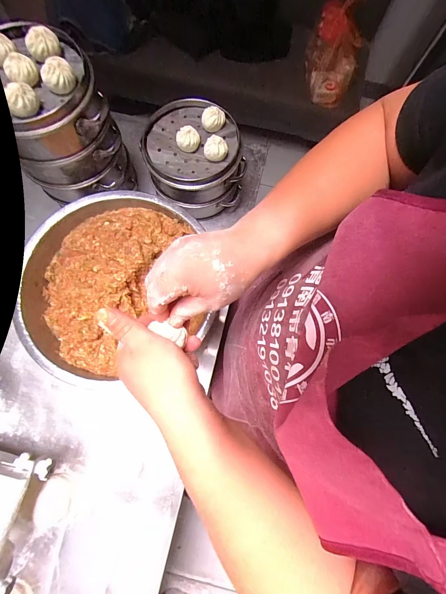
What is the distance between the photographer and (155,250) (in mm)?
498

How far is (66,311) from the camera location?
0.49 meters

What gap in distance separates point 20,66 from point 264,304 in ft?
1.59

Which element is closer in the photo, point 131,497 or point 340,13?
point 131,497

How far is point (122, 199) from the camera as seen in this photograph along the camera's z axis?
1.674 ft

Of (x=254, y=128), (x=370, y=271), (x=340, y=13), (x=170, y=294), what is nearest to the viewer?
(x=370, y=271)

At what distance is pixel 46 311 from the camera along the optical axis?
1.652ft

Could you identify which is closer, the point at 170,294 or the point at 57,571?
the point at 170,294

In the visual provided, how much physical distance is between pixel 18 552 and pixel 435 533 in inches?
26.30

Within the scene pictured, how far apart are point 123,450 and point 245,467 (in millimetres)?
420

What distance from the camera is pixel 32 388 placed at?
1.785 feet

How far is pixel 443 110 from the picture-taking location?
219 millimetres

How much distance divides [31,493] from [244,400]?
17.52 inches

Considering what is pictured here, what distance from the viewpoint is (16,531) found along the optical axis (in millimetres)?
486

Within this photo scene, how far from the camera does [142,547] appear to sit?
504mm

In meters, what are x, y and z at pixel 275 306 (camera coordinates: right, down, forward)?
(0.065, 0.011, 0.338)

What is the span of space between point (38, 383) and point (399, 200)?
649 mm

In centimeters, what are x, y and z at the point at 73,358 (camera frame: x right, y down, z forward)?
(-24.9, 10.3, 45.9)

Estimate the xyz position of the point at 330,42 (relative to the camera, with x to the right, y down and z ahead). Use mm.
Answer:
(478, -1128, 1221)

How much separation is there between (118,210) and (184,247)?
0.35 metres

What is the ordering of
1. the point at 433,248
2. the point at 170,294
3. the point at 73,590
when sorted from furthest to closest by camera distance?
the point at 73,590
the point at 170,294
the point at 433,248

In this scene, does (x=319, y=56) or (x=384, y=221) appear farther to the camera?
(x=319, y=56)

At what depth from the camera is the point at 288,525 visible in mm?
212
